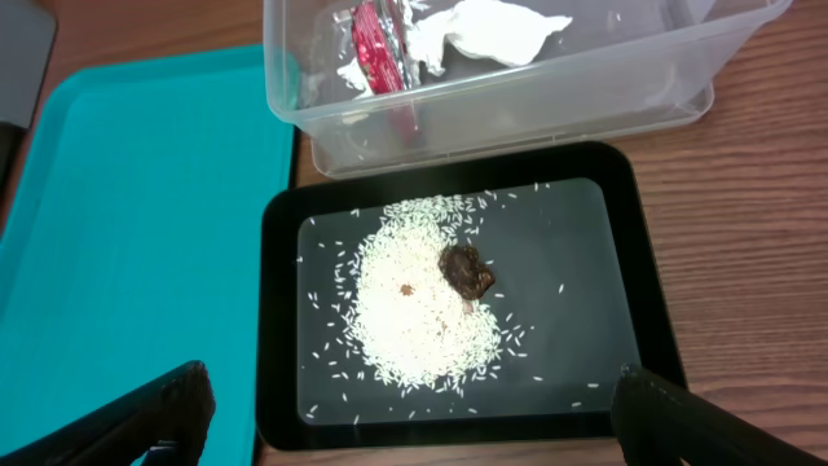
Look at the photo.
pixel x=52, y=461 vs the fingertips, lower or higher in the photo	lower
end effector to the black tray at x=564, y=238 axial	8 in
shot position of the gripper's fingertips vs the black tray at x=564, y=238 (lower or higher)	lower
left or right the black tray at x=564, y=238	right
